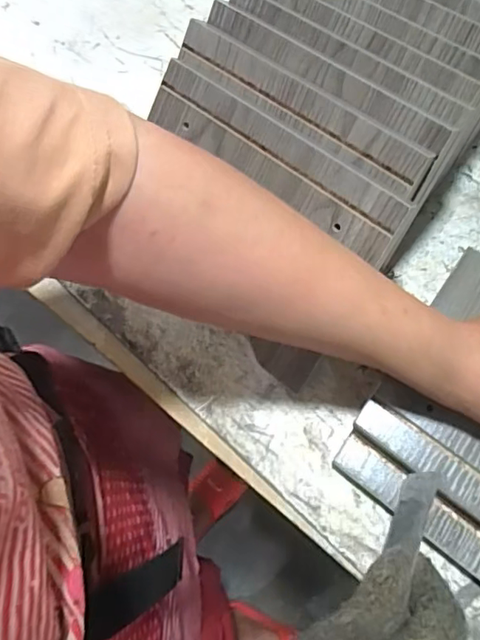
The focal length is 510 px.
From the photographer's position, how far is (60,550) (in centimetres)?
25.8

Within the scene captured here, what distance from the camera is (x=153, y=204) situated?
0.657 feet

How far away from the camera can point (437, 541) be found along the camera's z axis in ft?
0.997

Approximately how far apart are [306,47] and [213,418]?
25.2cm

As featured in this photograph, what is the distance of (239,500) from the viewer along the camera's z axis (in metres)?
1.192

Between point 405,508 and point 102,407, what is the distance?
31.5 centimetres

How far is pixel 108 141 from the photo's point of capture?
0.609 ft

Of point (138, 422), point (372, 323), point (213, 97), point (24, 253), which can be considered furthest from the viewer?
point (138, 422)

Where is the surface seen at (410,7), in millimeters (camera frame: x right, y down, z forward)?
(114, -211, 296)

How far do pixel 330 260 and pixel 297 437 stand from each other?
0.147 meters

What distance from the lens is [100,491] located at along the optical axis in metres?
0.406

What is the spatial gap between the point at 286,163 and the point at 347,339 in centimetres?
12.0

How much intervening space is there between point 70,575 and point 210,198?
0.560ft

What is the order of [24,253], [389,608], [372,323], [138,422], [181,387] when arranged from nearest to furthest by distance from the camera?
1. [24,253]
2. [372,323]
3. [389,608]
4. [181,387]
5. [138,422]

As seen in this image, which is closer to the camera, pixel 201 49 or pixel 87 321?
pixel 201 49

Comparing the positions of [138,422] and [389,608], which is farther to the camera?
[138,422]

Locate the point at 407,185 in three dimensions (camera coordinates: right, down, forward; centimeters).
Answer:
(9.8, -7.9, 27.6)

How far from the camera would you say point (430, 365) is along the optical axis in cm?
25.8

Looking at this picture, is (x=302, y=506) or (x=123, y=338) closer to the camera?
(x=302, y=506)

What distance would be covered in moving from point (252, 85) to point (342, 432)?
9.23 inches

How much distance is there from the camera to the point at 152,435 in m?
0.638

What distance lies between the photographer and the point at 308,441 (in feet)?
1.133

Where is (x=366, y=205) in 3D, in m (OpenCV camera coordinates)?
(0.074, -0.067, 0.280)
